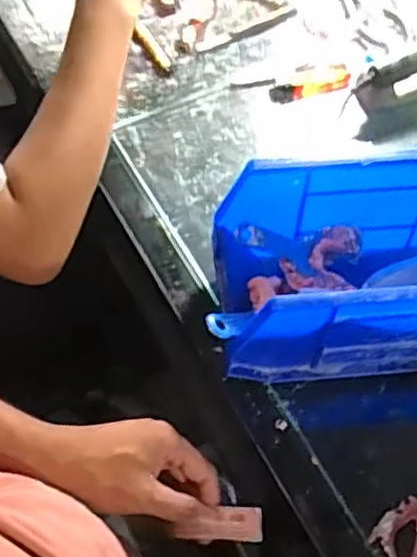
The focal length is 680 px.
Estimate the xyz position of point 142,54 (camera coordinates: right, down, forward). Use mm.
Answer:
(-68, -228, 740)

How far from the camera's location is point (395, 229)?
591 millimetres

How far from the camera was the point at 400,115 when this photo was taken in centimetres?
72.2

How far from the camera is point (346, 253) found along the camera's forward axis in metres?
0.57

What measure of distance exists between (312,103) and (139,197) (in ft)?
0.70

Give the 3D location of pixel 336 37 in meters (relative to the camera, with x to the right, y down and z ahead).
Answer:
(0.138, -0.254, 0.769)

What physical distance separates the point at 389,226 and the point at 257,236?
11.9 cm

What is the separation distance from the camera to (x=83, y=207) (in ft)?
1.93

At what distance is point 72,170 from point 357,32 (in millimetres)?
380

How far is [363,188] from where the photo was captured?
1.780ft

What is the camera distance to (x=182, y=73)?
2.417 ft

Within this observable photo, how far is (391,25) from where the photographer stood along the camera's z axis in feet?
2.56

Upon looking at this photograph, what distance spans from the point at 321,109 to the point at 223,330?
12.68 inches

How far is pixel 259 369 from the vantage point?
0.54 meters

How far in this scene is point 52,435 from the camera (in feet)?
1.48

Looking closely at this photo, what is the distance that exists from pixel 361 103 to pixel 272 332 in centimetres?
31.2

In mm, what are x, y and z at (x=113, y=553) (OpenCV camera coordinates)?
(-60, 174, 411)

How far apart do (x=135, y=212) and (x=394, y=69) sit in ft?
0.94
